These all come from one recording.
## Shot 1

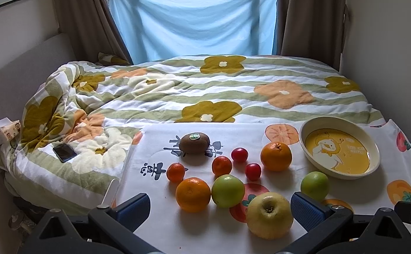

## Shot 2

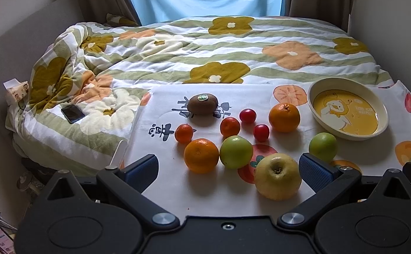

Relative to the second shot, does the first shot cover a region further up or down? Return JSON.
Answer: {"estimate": "up"}
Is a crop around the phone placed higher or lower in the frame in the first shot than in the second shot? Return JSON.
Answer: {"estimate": "lower"}
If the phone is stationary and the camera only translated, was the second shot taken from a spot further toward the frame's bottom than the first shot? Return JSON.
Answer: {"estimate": "yes"}
